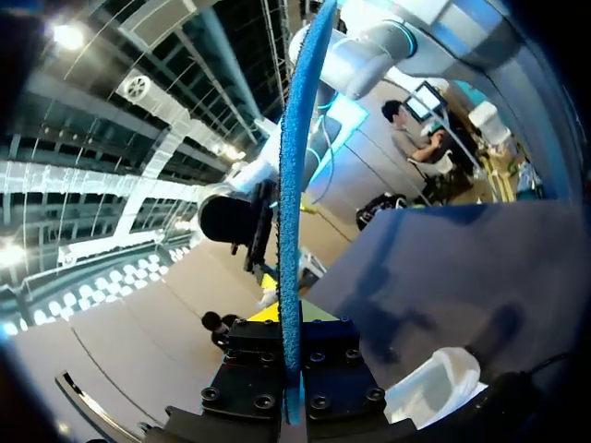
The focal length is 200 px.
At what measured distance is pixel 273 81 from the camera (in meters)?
5.914

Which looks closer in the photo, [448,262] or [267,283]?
[267,283]

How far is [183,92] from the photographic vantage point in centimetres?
359.5

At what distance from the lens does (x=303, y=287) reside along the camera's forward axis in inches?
79.73

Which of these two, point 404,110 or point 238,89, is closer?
point 404,110

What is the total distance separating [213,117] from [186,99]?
1378 mm

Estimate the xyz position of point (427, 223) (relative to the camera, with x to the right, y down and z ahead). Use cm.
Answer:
(41.3, -0.7, 50.6)

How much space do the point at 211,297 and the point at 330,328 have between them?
2.608 m

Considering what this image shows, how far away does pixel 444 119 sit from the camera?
149.3 cm

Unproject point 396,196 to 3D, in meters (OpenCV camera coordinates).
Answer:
(0.903, -0.264, 1.540)

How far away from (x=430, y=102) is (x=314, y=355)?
2.605 metres

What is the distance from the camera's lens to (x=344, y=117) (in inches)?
59.45

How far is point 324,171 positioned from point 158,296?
2.420 metres

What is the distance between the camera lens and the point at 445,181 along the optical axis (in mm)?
1626

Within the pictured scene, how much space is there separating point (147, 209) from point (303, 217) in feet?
19.132

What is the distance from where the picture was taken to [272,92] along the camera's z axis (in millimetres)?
6348

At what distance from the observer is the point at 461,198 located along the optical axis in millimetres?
1371

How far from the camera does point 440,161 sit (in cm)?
132.6

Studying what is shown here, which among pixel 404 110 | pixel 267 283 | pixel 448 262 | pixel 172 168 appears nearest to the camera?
pixel 267 283

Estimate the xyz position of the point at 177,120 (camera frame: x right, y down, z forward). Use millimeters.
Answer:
(-2859, -2604, 3670)

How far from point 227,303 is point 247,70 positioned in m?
6.242

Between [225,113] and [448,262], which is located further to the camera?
[225,113]

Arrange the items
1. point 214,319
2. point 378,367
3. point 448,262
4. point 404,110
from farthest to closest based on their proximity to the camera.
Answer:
point 404,110 > point 214,319 > point 448,262 > point 378,367
